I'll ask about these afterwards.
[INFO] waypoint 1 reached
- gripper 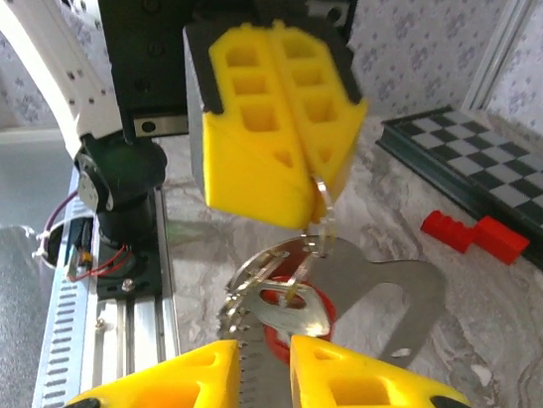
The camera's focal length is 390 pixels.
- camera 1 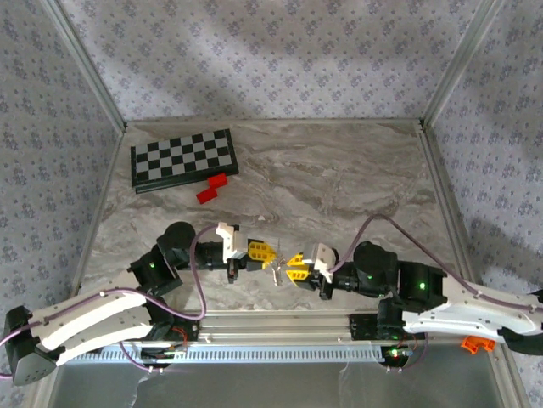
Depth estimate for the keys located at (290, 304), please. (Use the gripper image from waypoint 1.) 4.5 inches
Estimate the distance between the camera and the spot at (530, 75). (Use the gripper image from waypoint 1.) 31.3 inches
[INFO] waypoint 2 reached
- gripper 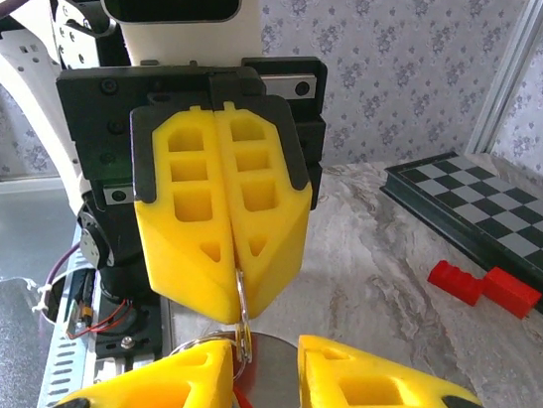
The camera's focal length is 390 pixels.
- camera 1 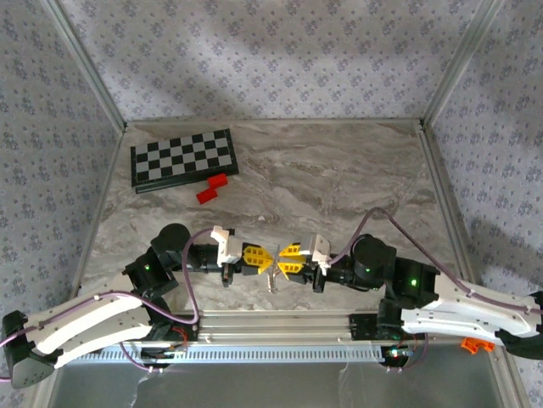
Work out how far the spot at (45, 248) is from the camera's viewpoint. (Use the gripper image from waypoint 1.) 18.3 inches
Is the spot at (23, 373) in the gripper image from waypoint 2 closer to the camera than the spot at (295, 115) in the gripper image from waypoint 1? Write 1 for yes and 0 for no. 0
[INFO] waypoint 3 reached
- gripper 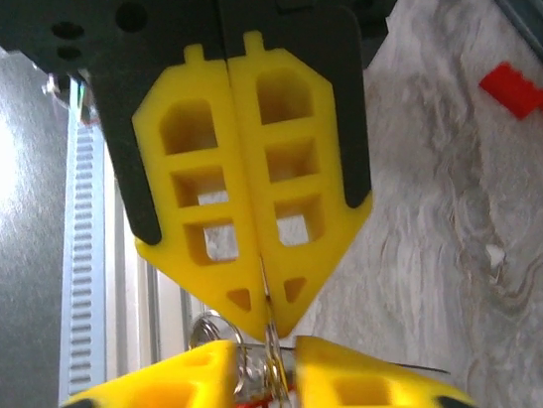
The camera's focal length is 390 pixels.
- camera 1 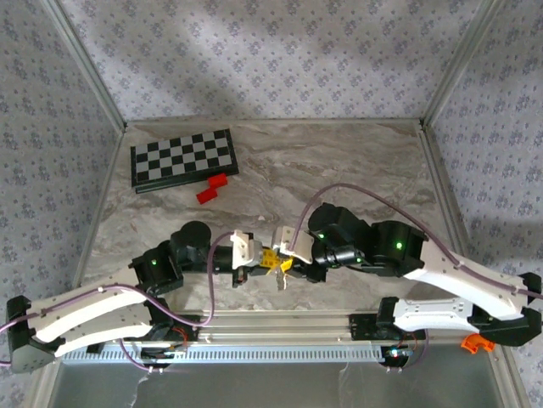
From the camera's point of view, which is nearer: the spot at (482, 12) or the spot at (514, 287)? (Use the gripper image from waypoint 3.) The spot at (514, 287)
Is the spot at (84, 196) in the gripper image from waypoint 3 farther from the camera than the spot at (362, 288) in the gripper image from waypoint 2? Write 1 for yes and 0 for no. 0
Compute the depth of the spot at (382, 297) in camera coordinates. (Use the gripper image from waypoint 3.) 14.5 inches
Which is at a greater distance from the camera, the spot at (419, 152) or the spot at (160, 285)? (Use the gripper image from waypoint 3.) The spot at (419, 152)
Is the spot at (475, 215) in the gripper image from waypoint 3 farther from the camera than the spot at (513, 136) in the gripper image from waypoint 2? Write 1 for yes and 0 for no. 0
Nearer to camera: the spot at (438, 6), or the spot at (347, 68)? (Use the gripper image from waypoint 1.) The spot at (347, 68)
